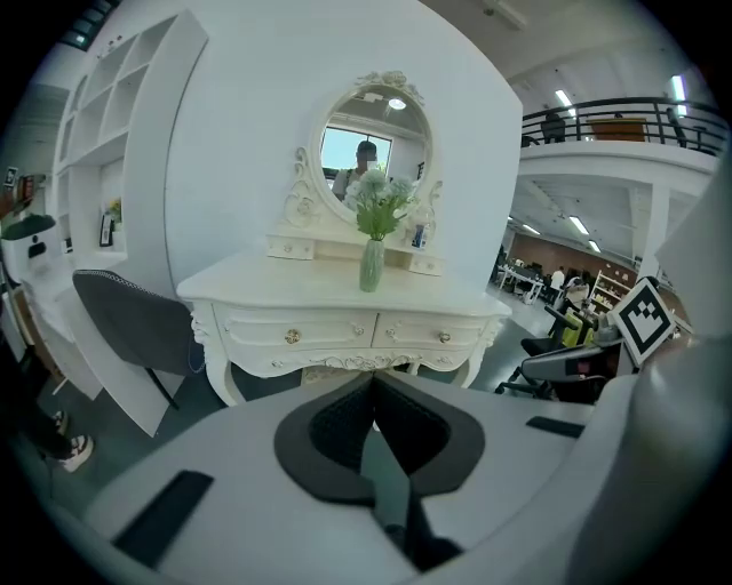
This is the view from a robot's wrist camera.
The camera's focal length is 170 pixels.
Operator: Tell me how far into the scene the point at <212, 297> sits, measured from the camera. [millimetres]
Robot: Close to 292 millimeters.
Operator: So how far away from us is the point at <412, 223> in this picture, in millimetres?
Robot: 729 millimeters.
Operator: How far does the point at <224, 362> lie from the point of view of this shot, in millimetres?
Robot: It's about 383 millimeters away.
Operator: For this image, determine the depth of the point at <509, 182>. [millimetres]
Robot: Close to 806 millimeters.
